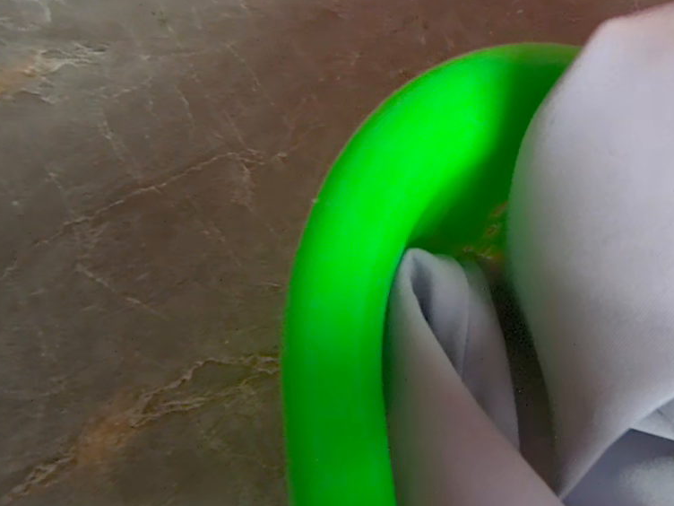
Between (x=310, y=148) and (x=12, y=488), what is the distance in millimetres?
124

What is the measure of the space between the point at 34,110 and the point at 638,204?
0.567ft

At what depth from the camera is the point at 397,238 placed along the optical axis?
112 millimetres

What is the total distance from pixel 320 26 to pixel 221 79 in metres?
0.043

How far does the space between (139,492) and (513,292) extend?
0.116 metres

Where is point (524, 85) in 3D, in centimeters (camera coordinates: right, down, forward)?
(4.0, -3.3, 12.4)

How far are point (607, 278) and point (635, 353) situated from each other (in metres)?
0.014

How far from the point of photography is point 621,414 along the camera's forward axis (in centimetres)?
10.6

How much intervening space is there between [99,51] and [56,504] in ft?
0.409

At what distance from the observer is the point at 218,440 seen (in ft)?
0.608

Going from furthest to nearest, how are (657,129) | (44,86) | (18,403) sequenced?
1. (44,86)
2. (18,403)
3. (657,129)

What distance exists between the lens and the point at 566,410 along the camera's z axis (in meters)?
0.113

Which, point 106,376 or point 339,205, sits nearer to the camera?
point 339,205

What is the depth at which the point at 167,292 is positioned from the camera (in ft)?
0.633

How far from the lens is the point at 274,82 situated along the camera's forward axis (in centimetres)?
22.1

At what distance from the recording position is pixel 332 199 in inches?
4.28

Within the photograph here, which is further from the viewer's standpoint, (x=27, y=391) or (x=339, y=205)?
(x=27, y=391)

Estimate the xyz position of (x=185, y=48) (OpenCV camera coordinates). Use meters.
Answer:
(-0.048, -0.064, 0.216)

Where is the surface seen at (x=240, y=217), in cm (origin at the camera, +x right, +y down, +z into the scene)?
(-2.9, -1.1, 20.5)

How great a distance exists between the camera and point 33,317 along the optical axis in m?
0.183

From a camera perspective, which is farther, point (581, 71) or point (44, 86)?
point (44, 86)

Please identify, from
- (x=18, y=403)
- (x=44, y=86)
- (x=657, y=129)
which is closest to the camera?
(x=657, y=129)

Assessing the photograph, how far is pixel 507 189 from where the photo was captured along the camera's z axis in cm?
12.8
